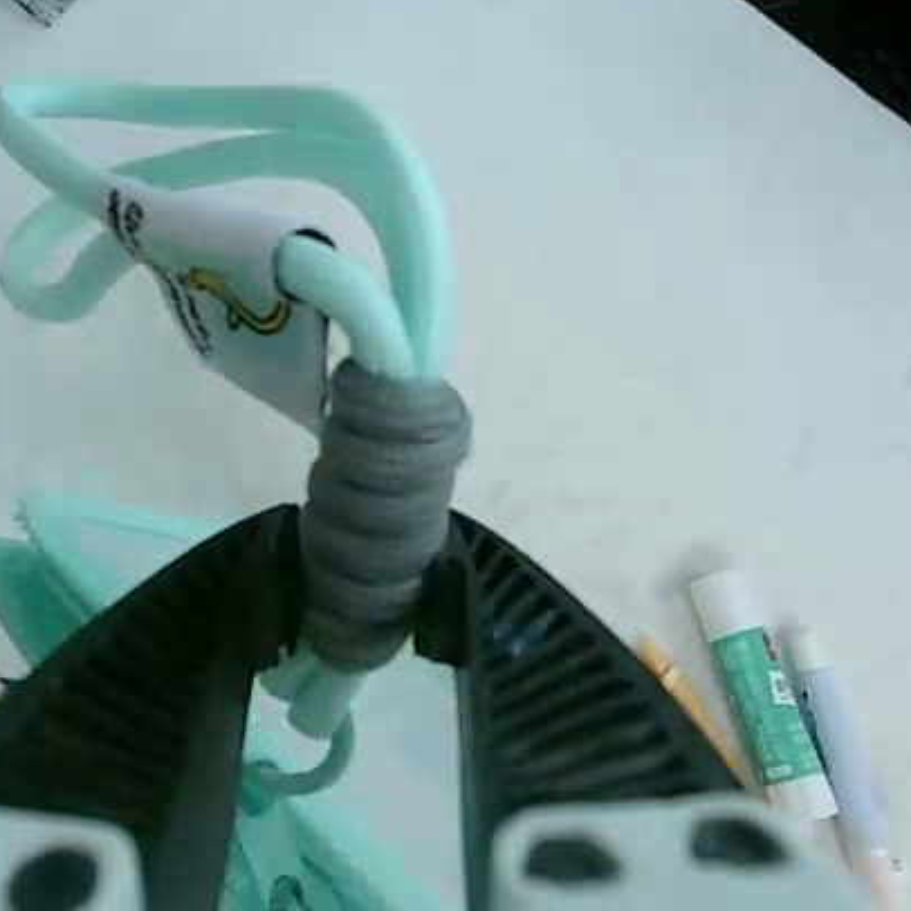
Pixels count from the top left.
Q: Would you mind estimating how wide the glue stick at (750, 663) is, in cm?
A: Just about 2.1 cm.
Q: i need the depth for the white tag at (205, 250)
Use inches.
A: Depth: 4.7 in.
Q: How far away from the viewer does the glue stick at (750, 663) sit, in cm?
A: Depth: 35.2 cm.
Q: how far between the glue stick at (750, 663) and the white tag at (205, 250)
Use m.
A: The distance is about 0.298 m.
